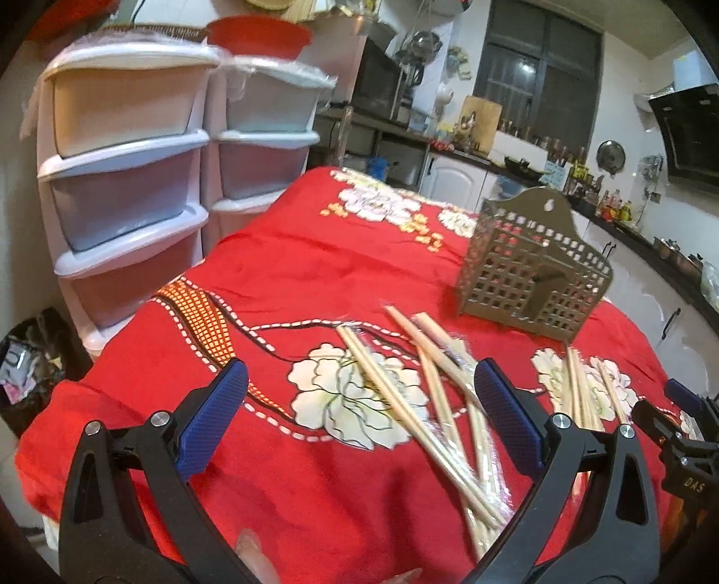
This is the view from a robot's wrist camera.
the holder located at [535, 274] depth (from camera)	252 mm.
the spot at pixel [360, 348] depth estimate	214 mm.
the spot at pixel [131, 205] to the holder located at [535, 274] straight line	603 mm.
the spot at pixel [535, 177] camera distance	1513 mm.
